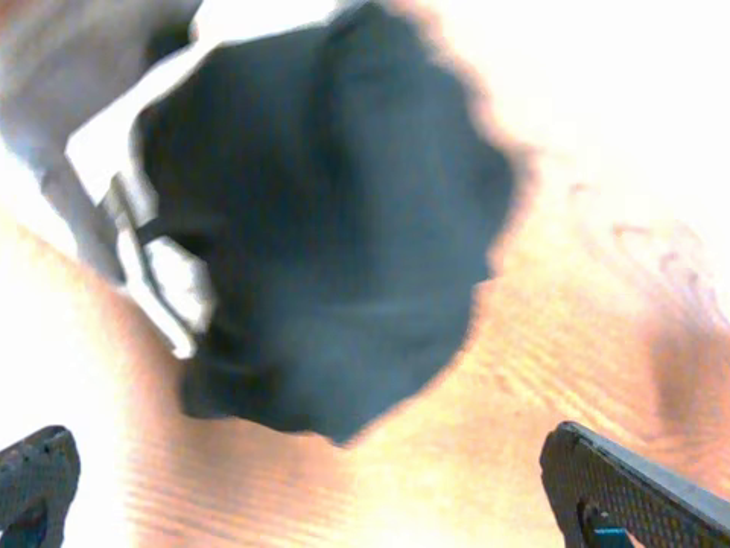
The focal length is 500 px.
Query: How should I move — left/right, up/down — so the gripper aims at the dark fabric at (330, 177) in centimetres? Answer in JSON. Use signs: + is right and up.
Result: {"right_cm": 0.7, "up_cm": 2.3}
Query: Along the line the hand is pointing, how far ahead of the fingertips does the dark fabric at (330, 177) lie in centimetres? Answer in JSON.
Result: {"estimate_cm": 11.2}
